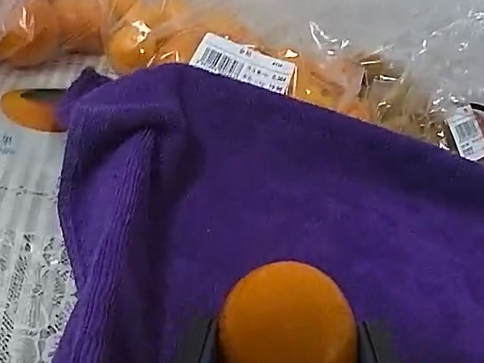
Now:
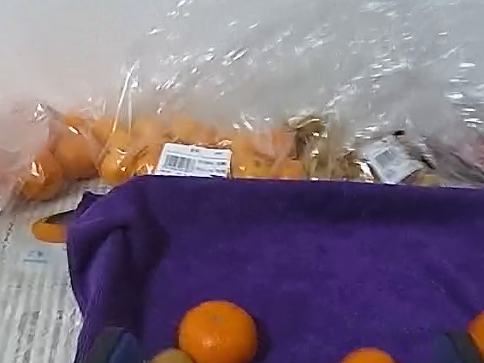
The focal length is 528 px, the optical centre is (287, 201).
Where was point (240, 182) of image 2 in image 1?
[312, 108]
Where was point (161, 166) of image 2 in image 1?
[196, 61]
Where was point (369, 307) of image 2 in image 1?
[455, 313]
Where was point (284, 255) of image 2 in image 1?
[350, 220]
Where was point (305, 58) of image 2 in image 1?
out of view
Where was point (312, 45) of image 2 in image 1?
out of view
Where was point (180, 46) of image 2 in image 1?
out of view
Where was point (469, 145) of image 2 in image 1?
out of view
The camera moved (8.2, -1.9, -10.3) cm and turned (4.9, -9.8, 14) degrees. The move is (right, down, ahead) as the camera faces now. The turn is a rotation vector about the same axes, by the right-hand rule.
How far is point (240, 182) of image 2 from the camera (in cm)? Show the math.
In image 1: (312, 108)
Lens distortion: small
With the camera's turn undone = (312, 108) rotated by (-4.9, 9.8, -14) degrees = (384, 138)
Shift in x = 384 - 240 = 144 px
Pixels from centre = 384 - 287 = 97 px
Depth = (focal length * move right - pixels from centre * move ahead) / shift = (528 * 8.2 - 97 * (-10.3)) / 144 = (4329.6 - (-999.1)) / 144 = 5328.7 / 144 = 37.0 cm
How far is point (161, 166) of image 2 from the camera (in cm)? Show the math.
In image 1: (196, 61)
Lens distortion: too large to triangulate
Depth by eye: about 40.2 cm
